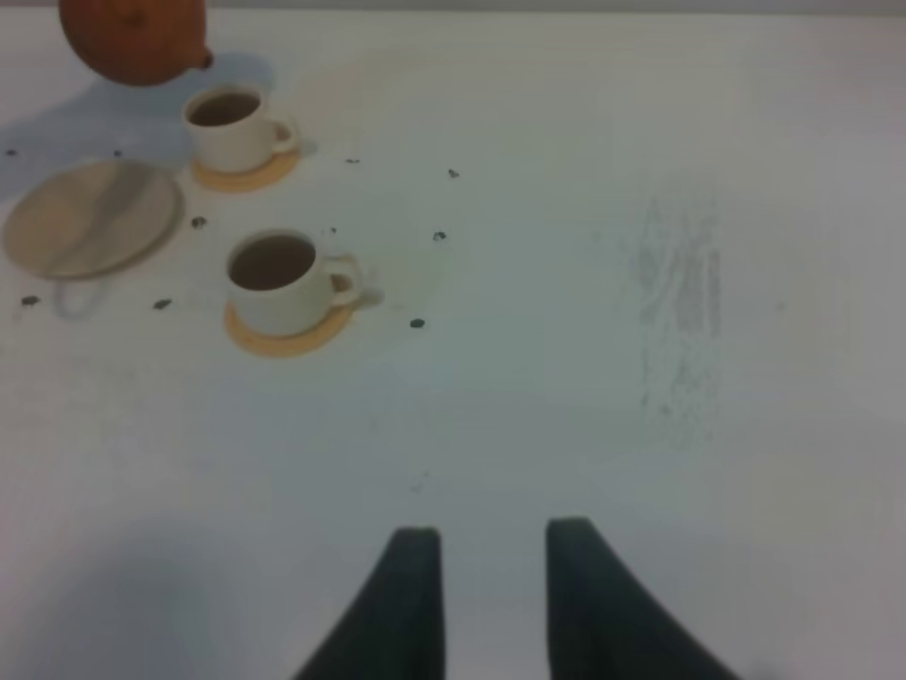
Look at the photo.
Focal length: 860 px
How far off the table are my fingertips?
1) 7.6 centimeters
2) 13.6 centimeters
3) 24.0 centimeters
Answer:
3)
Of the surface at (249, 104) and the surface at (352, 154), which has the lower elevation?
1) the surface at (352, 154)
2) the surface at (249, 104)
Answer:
1)
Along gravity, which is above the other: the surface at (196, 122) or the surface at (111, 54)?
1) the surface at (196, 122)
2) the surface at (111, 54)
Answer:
2)
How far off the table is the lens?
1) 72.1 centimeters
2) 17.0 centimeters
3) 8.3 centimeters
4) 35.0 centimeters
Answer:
4)
